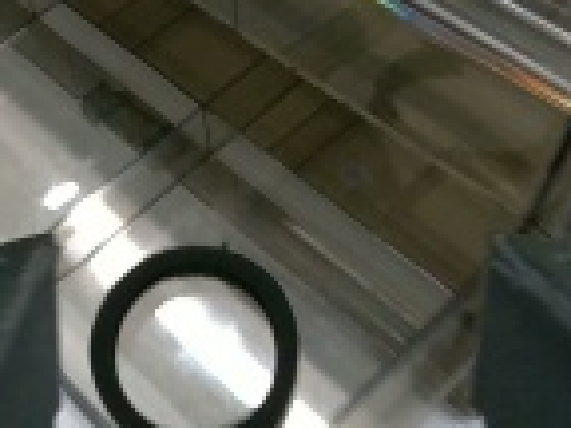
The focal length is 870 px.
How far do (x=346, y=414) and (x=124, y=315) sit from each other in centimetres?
9.8

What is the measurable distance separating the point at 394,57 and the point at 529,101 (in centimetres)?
2.7

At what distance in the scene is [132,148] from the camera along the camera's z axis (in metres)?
0.262

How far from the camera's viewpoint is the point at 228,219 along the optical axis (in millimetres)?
246

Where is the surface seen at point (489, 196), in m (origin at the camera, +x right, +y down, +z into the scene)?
(0.036, -0.003, 0.159)

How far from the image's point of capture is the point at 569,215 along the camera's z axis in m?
0.146

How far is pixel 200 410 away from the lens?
0.212 metres

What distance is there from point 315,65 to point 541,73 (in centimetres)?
5.1

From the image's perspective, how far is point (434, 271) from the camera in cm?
23.6

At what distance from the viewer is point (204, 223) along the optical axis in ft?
0.805

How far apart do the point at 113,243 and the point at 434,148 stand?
11.2 centimetres

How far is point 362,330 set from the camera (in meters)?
0.226

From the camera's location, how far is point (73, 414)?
0.211 m

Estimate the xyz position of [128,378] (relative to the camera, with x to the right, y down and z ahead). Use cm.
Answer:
(-4.0, 4.2, 21.7)

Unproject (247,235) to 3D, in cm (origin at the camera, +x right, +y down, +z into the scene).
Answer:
(-1.1, 0.6, 24.3)

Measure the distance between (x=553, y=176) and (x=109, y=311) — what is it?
124 mm

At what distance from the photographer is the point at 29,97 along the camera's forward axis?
0.275 meters
